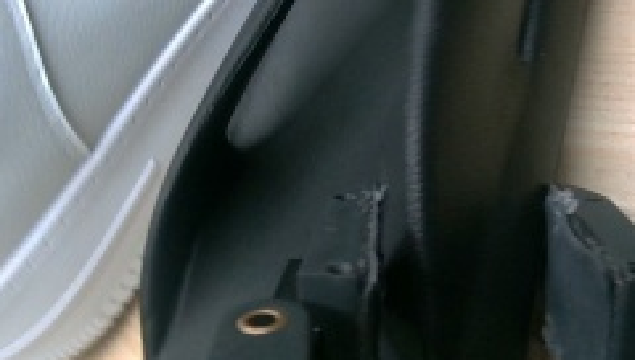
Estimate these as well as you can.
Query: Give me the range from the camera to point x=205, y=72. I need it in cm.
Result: Around 20.6 centimetres.
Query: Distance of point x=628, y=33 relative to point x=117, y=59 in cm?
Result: Around 14.6 centimetres.
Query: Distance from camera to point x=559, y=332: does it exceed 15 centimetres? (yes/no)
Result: No.
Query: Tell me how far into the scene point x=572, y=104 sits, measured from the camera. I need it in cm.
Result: Around 12.5 centimetres.
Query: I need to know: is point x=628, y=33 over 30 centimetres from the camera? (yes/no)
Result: No.
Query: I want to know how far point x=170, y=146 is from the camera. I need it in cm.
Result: Around 20.2 centimetres.
